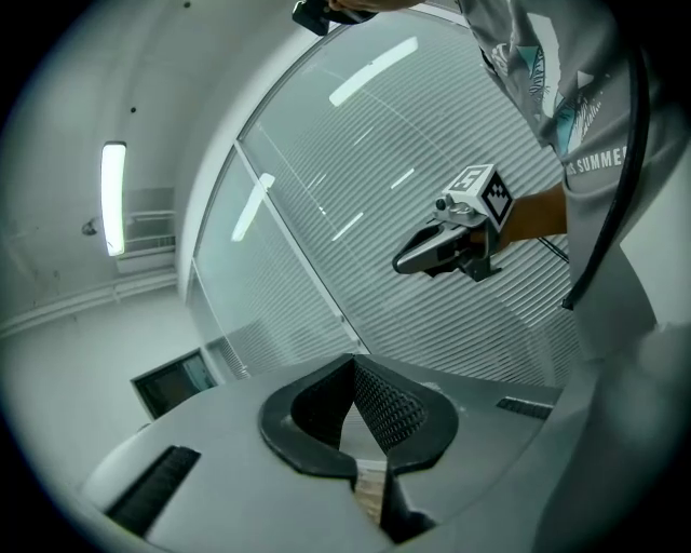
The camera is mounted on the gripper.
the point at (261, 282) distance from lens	83cm
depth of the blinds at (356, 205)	54cm
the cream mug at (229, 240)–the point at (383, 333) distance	not in this picture
